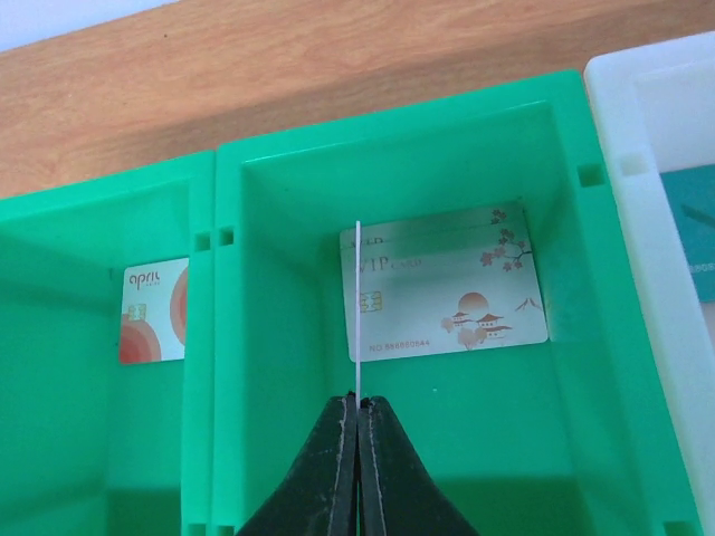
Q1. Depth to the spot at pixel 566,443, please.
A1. 0.170 m

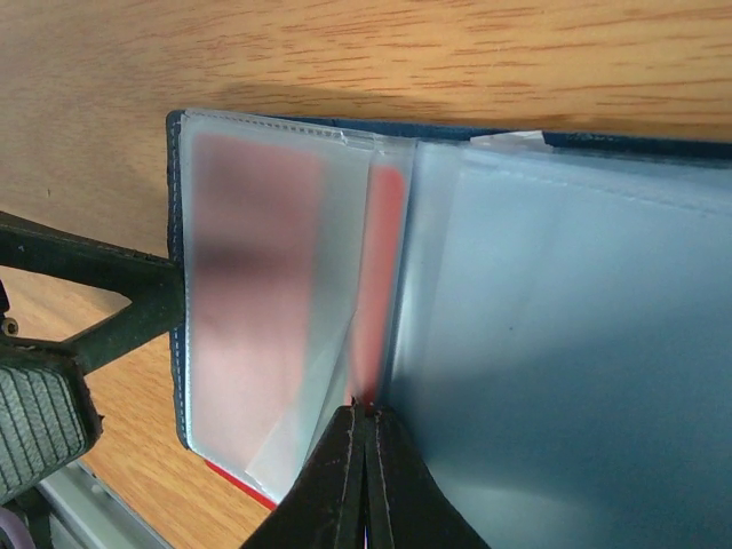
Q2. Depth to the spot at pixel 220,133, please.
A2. 0.099 m

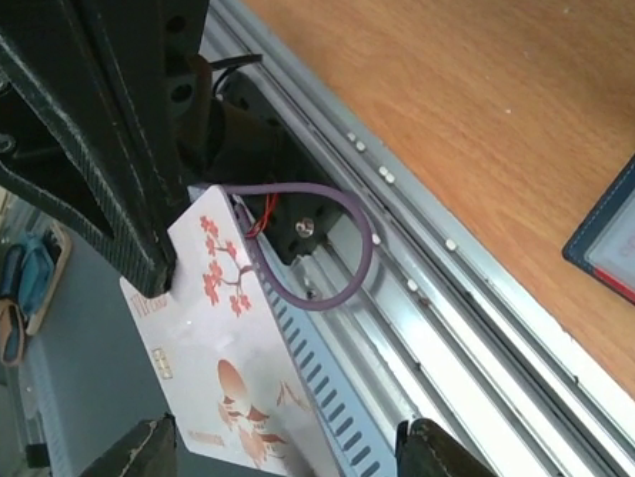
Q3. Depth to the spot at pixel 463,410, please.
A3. 0.323 m

